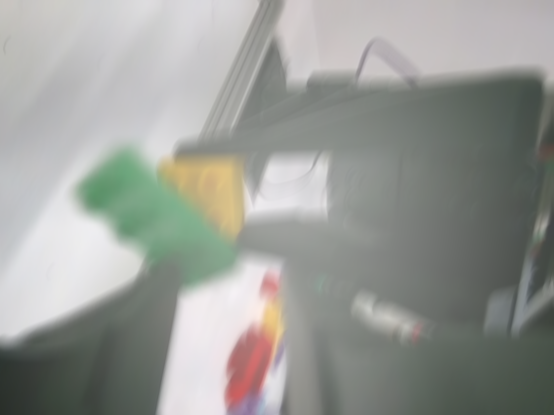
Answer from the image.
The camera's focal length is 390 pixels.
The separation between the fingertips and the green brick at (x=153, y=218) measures 3.4 cm.
